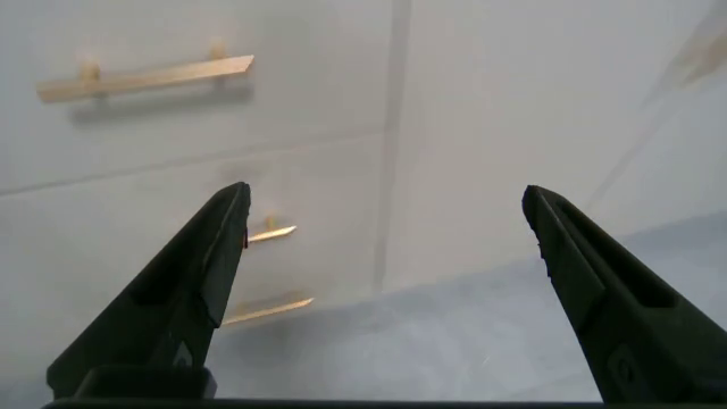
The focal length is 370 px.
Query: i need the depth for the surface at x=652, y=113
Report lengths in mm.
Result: 532 millimeters.
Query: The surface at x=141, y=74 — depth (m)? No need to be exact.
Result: 0.29 meters.
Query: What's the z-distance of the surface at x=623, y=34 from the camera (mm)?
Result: 404 millimeters.
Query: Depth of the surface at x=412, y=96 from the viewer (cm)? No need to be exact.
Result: 39 centimeters.
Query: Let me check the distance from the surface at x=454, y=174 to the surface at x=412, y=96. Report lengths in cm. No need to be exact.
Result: 16 centimeters.
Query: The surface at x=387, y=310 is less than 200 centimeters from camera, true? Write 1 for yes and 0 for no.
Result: 1
